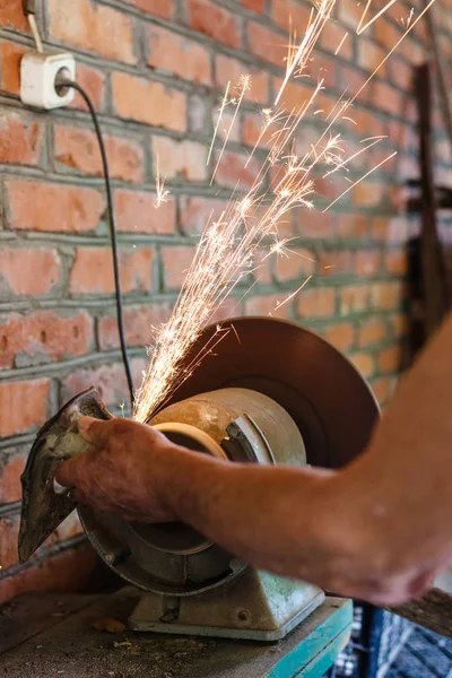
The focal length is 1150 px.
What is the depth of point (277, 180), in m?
3.794
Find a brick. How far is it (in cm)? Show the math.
Position in the image: (61, 209)
Opposite edges: (9, 202), (103, 211)
Size in the image = sqrt((103 - 9)**2 + (211 - 202)**2) = 94 px
Actual size ~ 23.5 cm
Distance from the camera = focal length * actual size / size in the image = 1150 * 23.5 / 94 = 287.5 cm
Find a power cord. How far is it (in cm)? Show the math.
Position in the image: (112, 228)
Opposite edges: (78, 84), (132, 409)
Size in the image = sqrt((132 - 78)**2 + (409 - 84)**2) = 329 px
Actual size ~ 80.1 cm
Distance from the camera = focal length * actual size / size in the image = 1150 * 80.1 / 329 = 280.0 cm
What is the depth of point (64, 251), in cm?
290.7
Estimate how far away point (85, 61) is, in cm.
293.2
